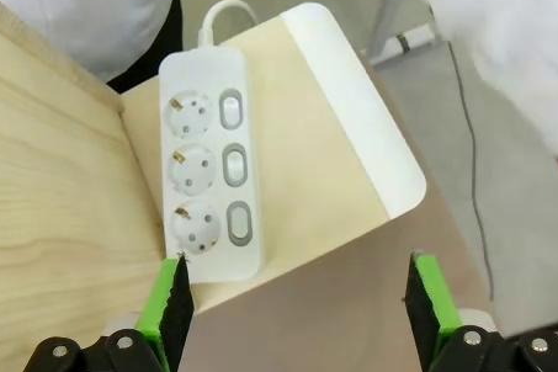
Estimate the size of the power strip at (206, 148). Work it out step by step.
Actual size ≈ 17.4 cm
Edge pixels: (199, 48), (216, 280)
Size in the image = √((216 − 199)² + (280 − 48)²) = 233 px
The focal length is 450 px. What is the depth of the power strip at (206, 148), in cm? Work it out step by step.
Depth = focal length × actual size ÷ size in the image = 450 × 17.4 ÷ 233 = 33.6 cm
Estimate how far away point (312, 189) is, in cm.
35.0
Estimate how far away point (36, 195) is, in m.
0.18
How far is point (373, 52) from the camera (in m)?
1.27
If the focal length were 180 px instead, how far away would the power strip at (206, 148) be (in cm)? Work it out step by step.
Depth = focal length × actual size ÷ size in the image = 180 × 17.4 ÷ 233 = 13.4 cm
